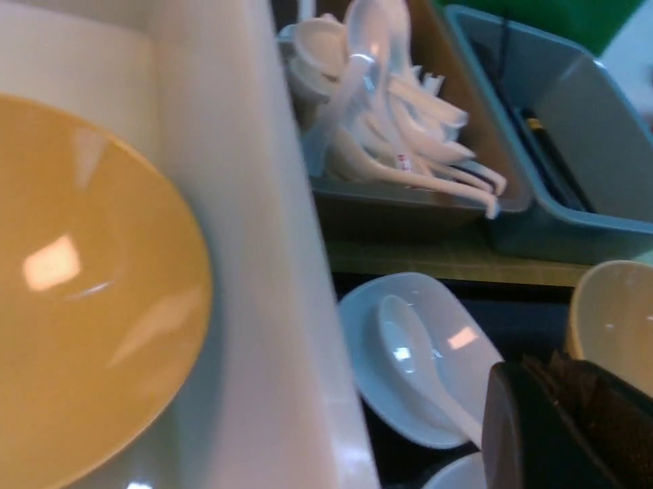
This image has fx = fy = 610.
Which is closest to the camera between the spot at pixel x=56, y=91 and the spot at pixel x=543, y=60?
The spot at pixel x=56, y=91
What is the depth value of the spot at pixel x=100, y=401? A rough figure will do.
Around 0.30 m
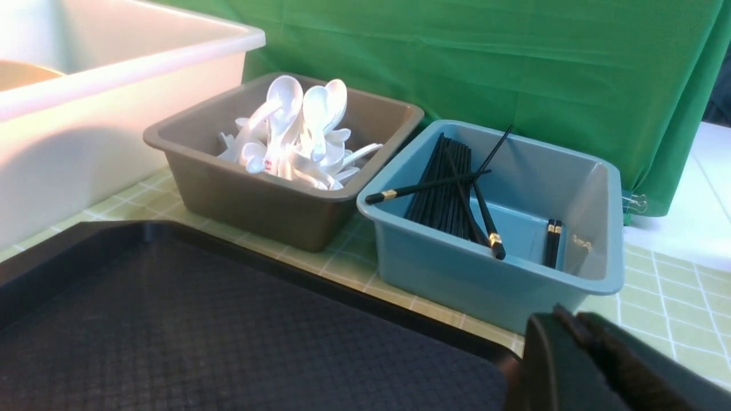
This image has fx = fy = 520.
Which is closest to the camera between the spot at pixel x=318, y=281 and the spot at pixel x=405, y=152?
The spot at pixel x=318, y=281
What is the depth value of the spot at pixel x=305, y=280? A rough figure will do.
Around 0.48 m
